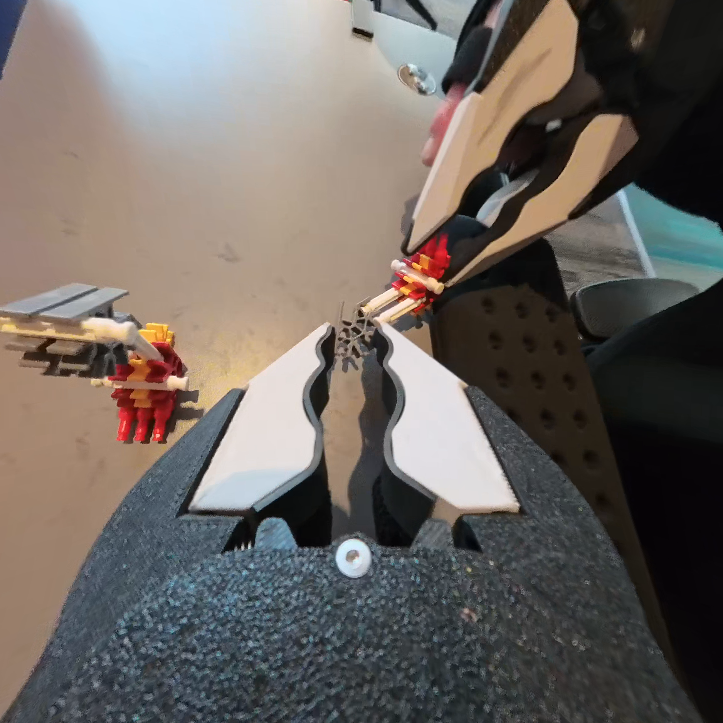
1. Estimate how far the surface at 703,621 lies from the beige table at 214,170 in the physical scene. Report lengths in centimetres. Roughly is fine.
approx. 37 cm
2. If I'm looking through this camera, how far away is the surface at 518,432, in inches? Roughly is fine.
approx. 3 in
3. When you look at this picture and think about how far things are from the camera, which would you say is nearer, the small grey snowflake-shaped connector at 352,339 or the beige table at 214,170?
the small grey snowflake-shaped connector
